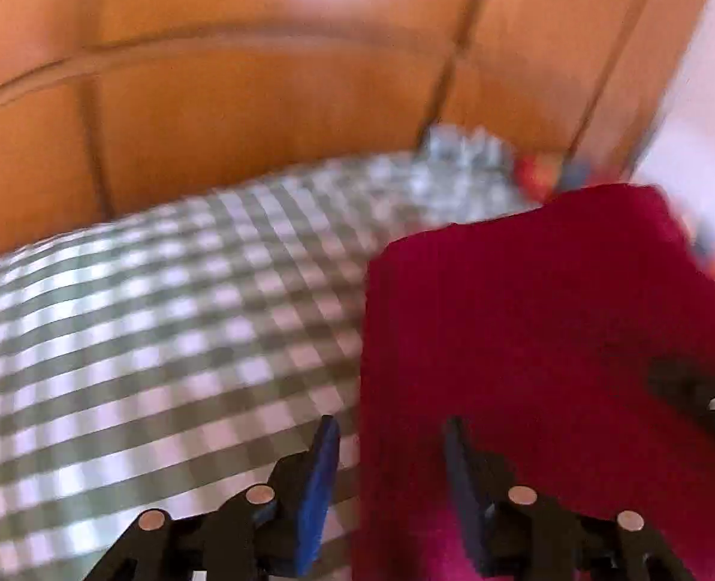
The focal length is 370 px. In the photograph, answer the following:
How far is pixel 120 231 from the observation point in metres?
0.243

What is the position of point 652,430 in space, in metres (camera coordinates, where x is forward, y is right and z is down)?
(0.102, 0.114, 0.051)

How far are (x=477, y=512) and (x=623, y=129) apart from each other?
0.975 m

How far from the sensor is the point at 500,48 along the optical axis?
0.390 meters

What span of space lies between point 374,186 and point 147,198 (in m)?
0.228

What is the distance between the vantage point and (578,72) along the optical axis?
1.548 feet

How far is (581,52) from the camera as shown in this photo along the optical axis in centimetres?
43.7

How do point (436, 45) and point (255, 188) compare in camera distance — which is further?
point (436, 45)

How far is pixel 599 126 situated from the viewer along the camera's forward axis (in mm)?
621

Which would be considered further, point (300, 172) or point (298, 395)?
point (300, 172)

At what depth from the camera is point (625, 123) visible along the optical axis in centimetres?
66.3

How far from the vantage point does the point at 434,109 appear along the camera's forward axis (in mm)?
434

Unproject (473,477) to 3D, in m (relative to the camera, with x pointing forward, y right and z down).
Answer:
(0.078, 0.028, 0.045)

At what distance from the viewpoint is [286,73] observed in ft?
1.029

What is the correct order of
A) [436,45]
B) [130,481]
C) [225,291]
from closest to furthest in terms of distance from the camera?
[130,481] → [225,291] → [436,45]

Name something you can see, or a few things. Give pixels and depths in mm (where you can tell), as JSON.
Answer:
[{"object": "folded dark red garment", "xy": [538, 342]}, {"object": "green-and-white checked tablecloth", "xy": [120, 355], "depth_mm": 176}]

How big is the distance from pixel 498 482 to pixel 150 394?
0.168 m

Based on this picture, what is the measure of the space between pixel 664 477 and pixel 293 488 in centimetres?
12.9
